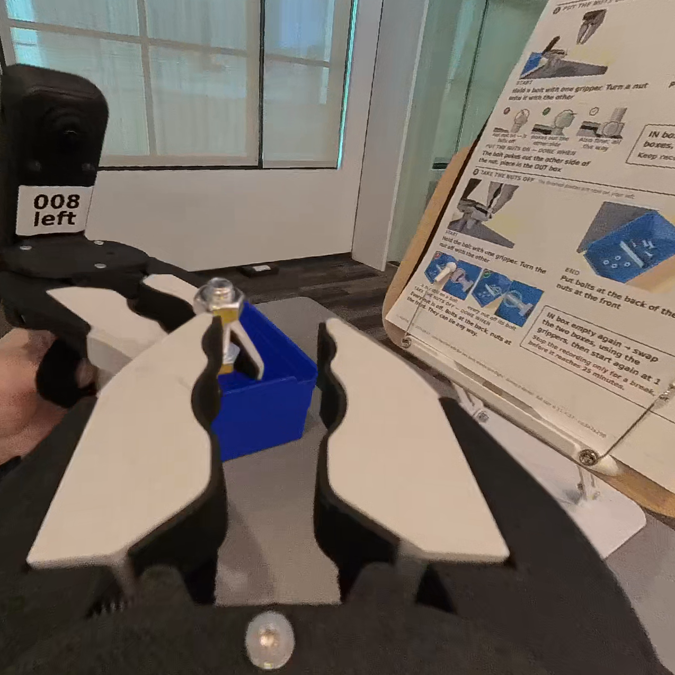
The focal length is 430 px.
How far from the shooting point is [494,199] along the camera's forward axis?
0.44 meters

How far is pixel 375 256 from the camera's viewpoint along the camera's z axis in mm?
3700

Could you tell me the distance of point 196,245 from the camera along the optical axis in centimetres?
296.8

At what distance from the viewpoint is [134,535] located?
0.201 ft

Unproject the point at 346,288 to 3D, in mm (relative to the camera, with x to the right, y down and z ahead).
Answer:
(34, -367, 3193)

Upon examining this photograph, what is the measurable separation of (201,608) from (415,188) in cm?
386.7

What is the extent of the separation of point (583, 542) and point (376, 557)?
0.03 meters

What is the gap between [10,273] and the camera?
181 mm

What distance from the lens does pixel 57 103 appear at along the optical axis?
17.5 centimetres

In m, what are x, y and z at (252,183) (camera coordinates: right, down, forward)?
(-0.647, -1.133, 3.063)

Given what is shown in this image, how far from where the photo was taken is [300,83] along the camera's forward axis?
308.7 cm

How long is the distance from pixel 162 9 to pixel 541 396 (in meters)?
3.06

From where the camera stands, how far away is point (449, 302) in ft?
1.51

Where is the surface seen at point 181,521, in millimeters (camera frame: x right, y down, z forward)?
(-25, 29, 65)

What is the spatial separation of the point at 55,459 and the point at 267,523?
36.9 cm

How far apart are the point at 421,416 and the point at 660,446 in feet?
1.01

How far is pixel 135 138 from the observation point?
254.0 centimetres
